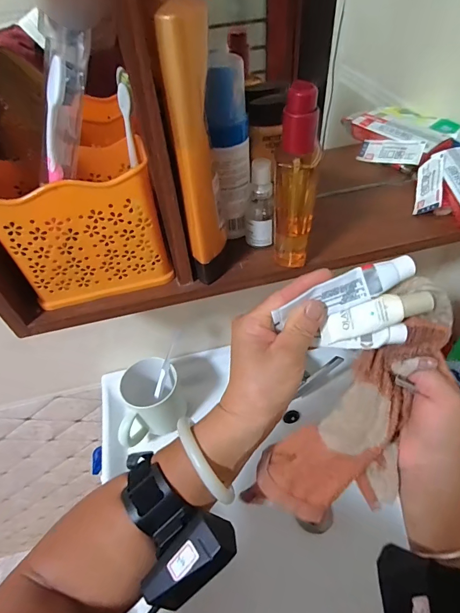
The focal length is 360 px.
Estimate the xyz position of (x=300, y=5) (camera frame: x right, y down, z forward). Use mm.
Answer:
(288, -1241, 1530)

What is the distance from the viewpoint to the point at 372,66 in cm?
65.8

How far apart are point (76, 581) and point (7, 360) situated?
17.83 inches

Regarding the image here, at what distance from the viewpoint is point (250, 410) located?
25.7 centimetres

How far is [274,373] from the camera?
25.3cm

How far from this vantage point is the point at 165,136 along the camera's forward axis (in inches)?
10.19

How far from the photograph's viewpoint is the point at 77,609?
9.32 inches

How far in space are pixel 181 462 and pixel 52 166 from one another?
245mm

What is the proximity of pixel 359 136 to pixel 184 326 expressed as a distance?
41.5cm

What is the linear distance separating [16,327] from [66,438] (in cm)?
51.7

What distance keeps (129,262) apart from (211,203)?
9.6 centimetres

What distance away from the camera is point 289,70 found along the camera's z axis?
5.450 feet

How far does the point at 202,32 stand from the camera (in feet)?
0.76

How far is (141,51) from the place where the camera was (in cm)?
22.1

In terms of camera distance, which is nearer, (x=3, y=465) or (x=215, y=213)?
(x=215, y=213)

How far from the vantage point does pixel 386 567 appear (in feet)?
0.84

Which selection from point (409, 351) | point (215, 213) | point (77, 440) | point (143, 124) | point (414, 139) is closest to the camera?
point (143, 124)

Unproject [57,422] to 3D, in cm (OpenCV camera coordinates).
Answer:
(-34.1, 22.9, 70.7)

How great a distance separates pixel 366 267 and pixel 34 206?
0.827ft

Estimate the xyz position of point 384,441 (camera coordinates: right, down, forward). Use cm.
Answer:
(11.9, 10.5, 27.5)

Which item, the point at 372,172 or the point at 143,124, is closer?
the point at 143,124

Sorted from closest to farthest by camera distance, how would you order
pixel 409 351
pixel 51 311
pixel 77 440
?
pixel 409 351, pixel 51 311, pixel 77 440

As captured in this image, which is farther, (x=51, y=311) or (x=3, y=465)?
(x=3, y=465)
